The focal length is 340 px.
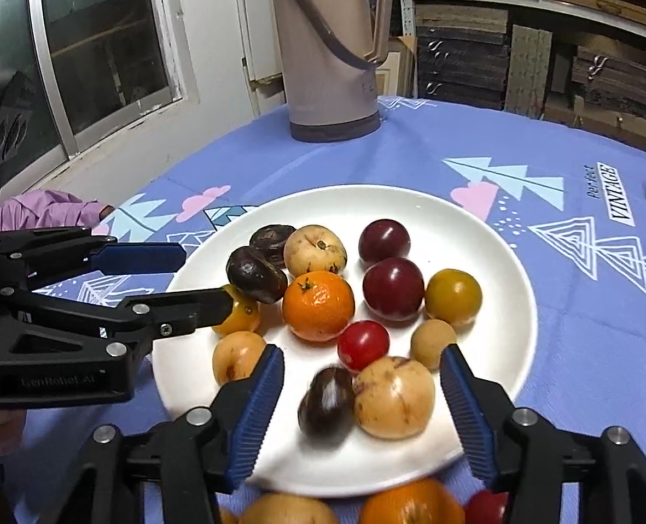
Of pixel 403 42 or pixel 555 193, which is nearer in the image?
pixel 555 193

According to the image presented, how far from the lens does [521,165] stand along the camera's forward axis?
37.6 centimetres

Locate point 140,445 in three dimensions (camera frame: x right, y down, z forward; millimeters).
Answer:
(-50, 48, 70)

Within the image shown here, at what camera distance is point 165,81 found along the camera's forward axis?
1220mm

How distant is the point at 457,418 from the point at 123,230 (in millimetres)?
449

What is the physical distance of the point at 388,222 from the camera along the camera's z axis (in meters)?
0.24

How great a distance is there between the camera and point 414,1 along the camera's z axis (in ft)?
3.46

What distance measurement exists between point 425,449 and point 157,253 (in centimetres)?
18.0

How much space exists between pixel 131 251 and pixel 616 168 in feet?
1.97

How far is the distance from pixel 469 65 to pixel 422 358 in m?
1.37

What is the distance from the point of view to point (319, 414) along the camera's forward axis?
0.477 ft

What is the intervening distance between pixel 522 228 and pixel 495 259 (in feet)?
0.32

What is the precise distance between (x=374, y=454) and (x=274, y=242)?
0.18 meters

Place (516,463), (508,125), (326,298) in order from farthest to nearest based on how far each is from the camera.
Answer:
(508,125) → (326,298) → (516,463)

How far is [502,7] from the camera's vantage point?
2.869ft

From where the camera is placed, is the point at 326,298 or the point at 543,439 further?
the point at 326,298

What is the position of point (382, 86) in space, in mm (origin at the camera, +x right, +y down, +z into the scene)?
(233, -743, 1259)

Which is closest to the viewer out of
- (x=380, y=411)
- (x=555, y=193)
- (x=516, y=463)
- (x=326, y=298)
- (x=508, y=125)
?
(x=516, y=463)

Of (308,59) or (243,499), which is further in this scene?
(308,59)

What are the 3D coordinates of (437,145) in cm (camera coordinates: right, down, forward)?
(15.9, -16.7, 43.8)

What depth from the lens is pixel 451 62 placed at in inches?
44.99

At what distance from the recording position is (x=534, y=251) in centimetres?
25.7

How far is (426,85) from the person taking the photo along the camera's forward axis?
1272 mm
